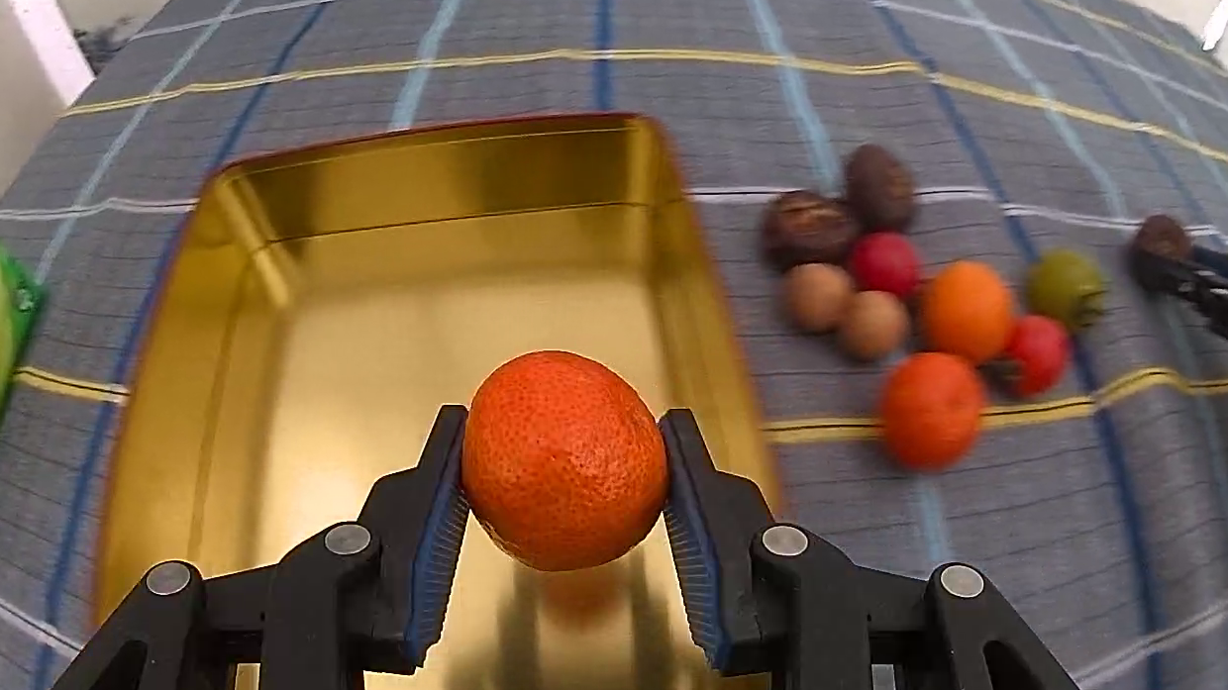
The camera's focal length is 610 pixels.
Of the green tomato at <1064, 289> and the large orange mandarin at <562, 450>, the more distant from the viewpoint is the green tomato.
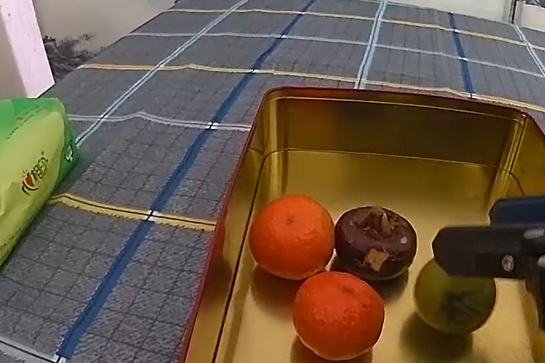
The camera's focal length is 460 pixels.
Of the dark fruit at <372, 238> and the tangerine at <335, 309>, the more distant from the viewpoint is the dark fruit.
